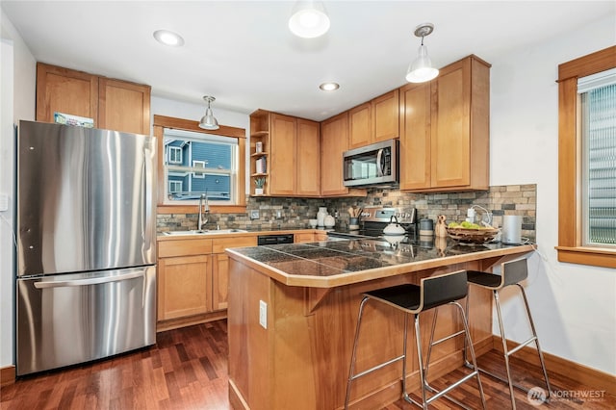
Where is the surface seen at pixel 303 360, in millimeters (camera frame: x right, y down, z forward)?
(-22, 773, 1450)

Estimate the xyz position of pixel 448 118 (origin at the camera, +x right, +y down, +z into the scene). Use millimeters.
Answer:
(1194, -734, 2484)

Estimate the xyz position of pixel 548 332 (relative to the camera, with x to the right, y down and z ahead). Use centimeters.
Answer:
(176, 93, 213)

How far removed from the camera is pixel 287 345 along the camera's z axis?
4.57ft

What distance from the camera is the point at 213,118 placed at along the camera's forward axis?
10.0 ft

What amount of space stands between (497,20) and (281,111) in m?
2.38

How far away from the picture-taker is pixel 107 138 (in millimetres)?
2258

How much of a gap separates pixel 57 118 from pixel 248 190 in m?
2.01

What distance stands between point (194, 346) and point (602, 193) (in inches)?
129

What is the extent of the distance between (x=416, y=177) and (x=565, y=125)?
3.64ft

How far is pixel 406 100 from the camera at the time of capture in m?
2.86

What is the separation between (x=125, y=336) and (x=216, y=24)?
2.44 m

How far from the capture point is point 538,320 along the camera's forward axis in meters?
2.19

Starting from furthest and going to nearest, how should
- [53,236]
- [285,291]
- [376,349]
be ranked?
[53,236]
[376,349]
[285,291]

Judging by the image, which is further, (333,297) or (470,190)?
(470,190)

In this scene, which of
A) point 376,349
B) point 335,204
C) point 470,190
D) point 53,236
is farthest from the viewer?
point 335,204

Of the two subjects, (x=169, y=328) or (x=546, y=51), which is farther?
(x=169, y=328)

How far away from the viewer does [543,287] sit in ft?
7.08

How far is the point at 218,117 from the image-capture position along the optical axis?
12.0 ft

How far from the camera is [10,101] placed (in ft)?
6.48

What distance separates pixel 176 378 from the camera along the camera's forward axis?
6.66ft

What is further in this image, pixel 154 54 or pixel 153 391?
pixel 154 54

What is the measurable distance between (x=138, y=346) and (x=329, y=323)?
181cm
